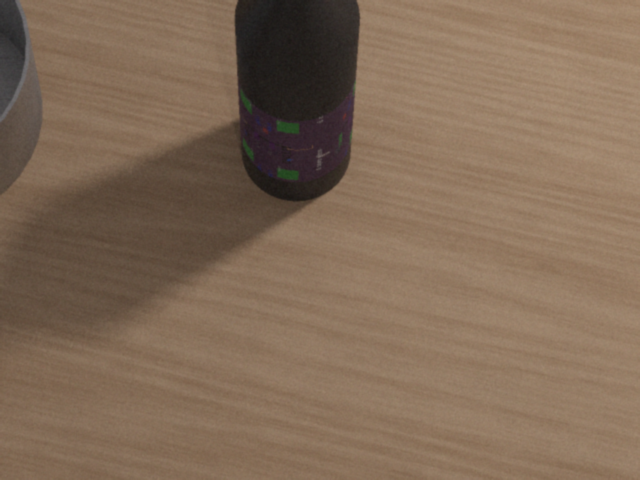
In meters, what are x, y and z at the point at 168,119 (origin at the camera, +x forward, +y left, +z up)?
(1.668, 0.122, 0.097)

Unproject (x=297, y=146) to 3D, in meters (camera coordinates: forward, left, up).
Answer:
(1.542, 0.017, 0.070)

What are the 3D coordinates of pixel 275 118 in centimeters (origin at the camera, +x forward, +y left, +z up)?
(150.1, 3.2, 8.8)

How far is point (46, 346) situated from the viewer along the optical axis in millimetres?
1598

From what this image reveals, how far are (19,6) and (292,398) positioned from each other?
0.365 meters

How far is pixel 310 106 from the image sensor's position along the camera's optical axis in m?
1.478

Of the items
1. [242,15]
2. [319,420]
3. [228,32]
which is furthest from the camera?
[228,32]

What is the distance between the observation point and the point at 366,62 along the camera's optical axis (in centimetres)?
168.9

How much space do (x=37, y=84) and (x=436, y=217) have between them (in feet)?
1.089

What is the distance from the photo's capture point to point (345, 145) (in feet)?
5.231

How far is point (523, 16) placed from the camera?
1706 mm

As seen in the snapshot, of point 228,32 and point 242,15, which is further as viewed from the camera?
point 228,32

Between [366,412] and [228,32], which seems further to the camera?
[228,32]

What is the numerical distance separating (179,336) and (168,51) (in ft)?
0.806

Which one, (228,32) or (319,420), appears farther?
(228,32)

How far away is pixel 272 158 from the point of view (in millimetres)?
1573

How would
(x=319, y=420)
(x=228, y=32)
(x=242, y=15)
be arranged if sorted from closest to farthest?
(x=242, y=15) < (x=319, y=420) < (x=228, y=32)

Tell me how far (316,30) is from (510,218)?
308 millimetres

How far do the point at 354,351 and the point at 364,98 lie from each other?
0.216 meters

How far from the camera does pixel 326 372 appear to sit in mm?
1594

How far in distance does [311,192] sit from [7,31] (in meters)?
0.282

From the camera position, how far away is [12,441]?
157.0 cm

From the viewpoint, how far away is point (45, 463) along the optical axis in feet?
5.133
